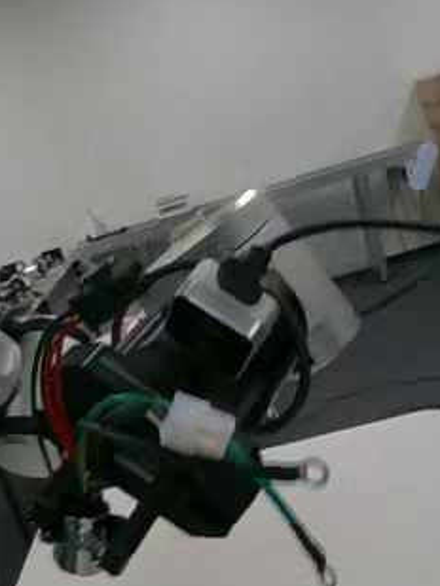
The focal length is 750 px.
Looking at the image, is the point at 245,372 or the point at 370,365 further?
the point at 370,365

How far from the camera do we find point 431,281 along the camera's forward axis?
4.662 meters

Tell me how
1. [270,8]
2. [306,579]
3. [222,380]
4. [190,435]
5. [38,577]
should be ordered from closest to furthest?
[190,435]
[222,380]
[306,579]
[38,577]
[270,8]

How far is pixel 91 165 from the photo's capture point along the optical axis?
5.006m

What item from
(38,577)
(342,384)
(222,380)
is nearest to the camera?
(222,380)

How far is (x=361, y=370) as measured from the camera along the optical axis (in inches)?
140.82

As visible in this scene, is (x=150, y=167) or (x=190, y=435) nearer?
(x=190, y=435)

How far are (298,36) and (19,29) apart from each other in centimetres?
174.0

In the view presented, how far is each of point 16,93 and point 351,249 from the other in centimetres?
241.7

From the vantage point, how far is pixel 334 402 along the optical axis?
3278mm

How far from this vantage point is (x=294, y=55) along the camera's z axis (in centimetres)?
493.2

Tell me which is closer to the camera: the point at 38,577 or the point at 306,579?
the point at 306,579

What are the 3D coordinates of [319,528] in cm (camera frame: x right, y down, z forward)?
(13.8, 32.5, 100.9)

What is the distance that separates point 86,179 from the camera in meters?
5.018

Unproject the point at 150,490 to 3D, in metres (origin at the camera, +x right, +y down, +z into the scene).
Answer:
(-0.033, 0.095, 0.349)

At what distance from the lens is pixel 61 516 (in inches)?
13.66

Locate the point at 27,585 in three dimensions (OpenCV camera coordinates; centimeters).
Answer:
(-28.8, 43.8, 105.6)

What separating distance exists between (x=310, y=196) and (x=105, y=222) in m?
1.362

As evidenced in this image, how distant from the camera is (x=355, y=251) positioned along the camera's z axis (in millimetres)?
5183

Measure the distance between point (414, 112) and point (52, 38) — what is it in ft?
7.624

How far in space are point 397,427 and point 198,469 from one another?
3.201ft

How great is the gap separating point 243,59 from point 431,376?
2.564 m

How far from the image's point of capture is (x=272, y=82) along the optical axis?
16.257 feet
